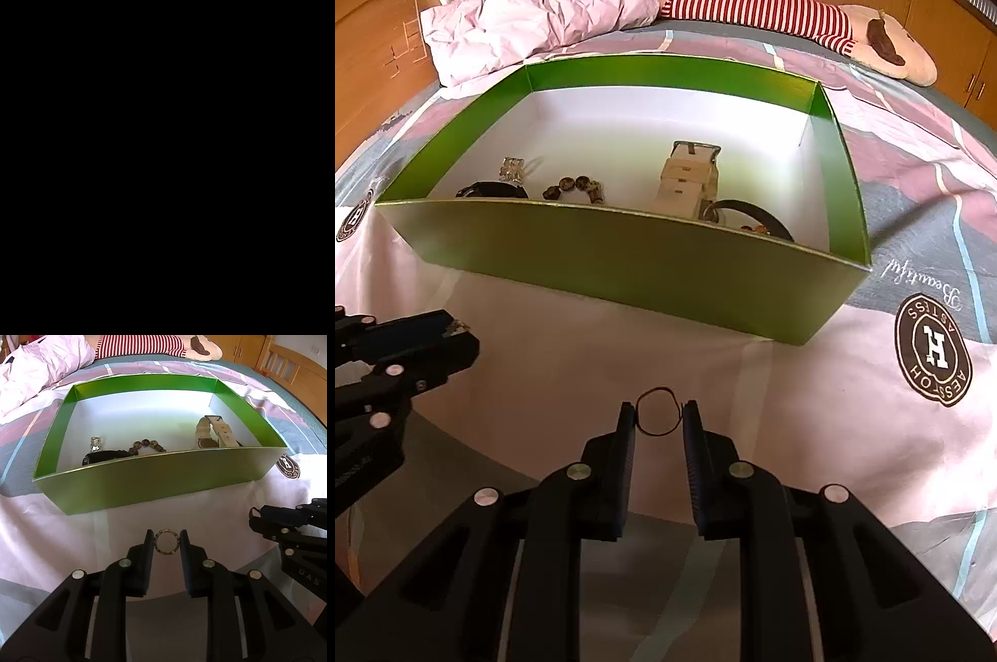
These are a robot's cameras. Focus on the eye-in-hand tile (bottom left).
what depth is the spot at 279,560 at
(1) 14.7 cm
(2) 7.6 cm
(1)
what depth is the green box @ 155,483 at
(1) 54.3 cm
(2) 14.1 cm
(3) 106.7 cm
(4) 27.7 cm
(2)
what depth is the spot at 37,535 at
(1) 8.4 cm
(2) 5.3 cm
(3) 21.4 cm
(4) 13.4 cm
(4)
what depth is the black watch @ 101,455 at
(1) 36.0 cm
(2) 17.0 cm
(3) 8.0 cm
(2)
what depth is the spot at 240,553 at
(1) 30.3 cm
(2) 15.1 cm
(2)
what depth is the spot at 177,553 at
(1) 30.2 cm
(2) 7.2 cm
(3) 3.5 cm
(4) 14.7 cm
(4)
